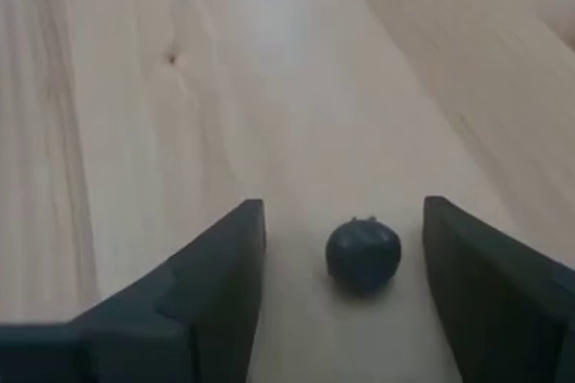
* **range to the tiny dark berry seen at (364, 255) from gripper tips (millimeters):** 22
